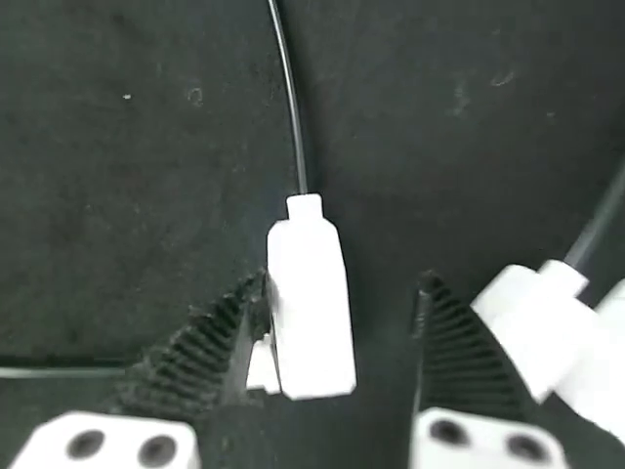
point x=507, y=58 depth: 0.133m.
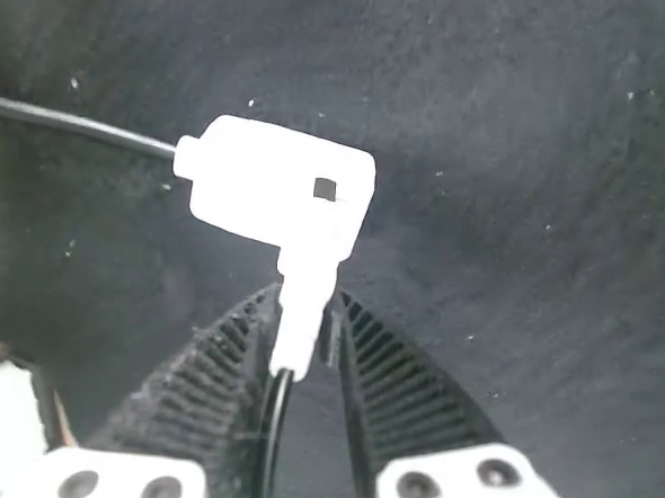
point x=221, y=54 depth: 0.139m.
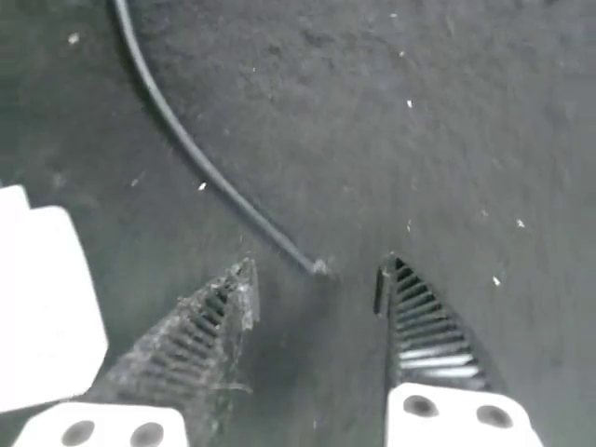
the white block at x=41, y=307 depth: 0.127m.
